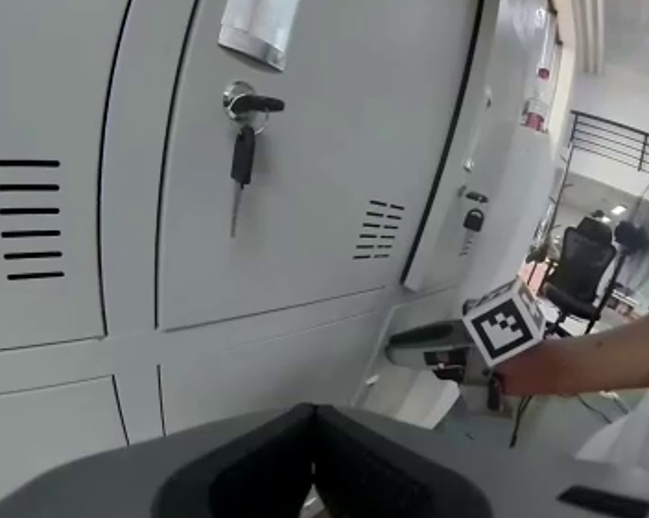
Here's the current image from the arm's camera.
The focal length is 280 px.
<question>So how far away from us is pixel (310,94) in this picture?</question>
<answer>16.7 cm</answer>
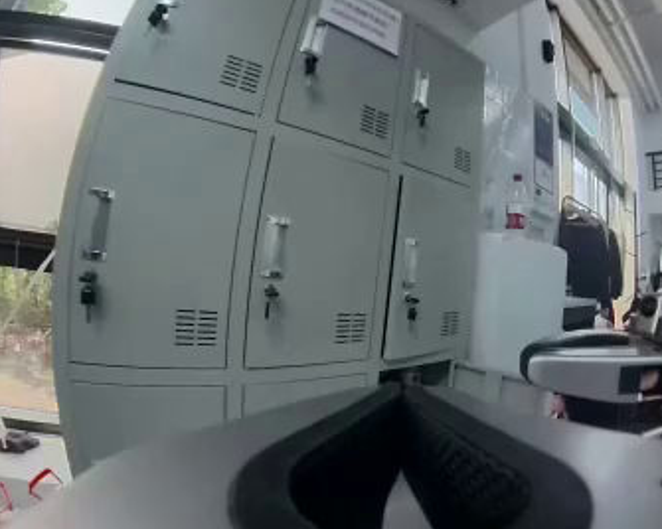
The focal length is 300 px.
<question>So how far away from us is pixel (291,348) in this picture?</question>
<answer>56.0 cm</answer>
